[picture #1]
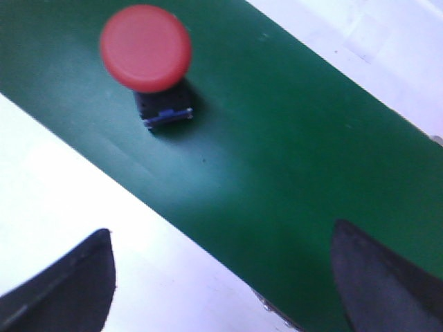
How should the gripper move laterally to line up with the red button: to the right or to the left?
Left
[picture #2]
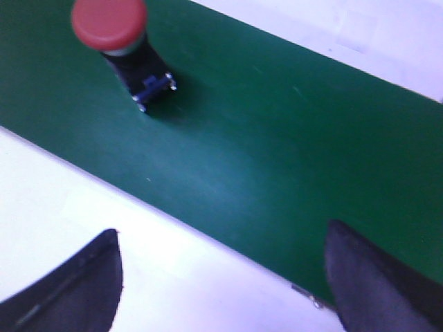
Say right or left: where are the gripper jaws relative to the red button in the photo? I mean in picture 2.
Right
